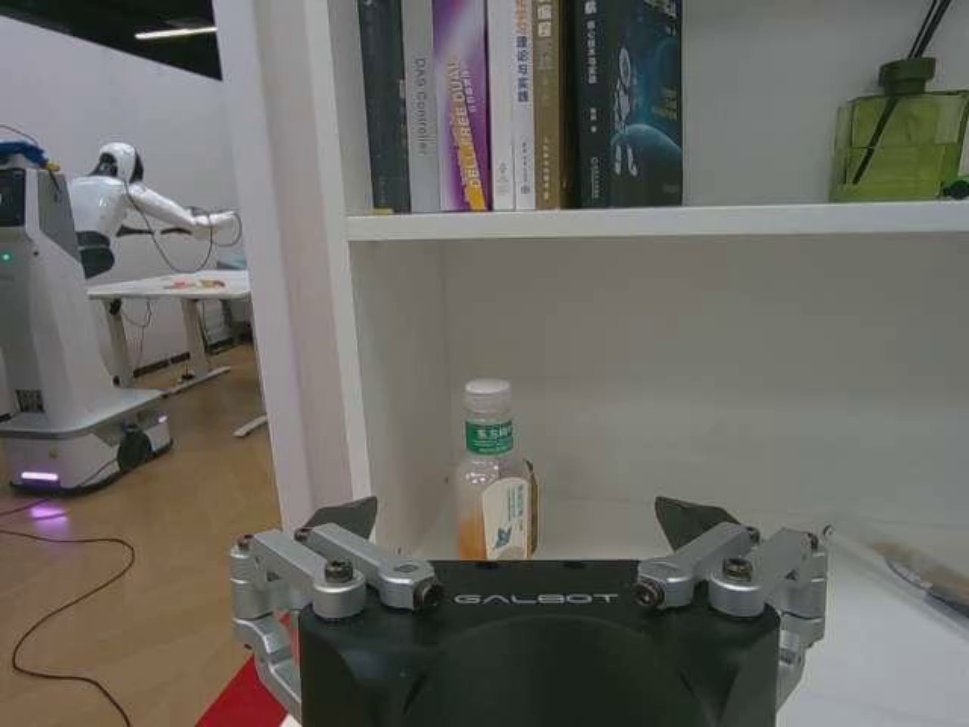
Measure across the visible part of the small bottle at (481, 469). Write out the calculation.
Physical size ≈ 6.3 cm
Edges: (455, 471), (528, 467)
Apparent size = √((528 − 455)² + (471 − 467)²) = 73 px
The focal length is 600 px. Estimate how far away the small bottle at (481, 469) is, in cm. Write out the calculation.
Distance = focal length × physical size / apparent size = 600 × 6.3 / 73 = 51.8 cm
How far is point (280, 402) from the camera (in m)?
0.79
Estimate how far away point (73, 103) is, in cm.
365.0
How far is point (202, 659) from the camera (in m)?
1.54
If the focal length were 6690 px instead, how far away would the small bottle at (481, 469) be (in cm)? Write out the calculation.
Distance = focal length × physical size / apparent size = 6690 × 6.3 / 73 = 577.4 cm
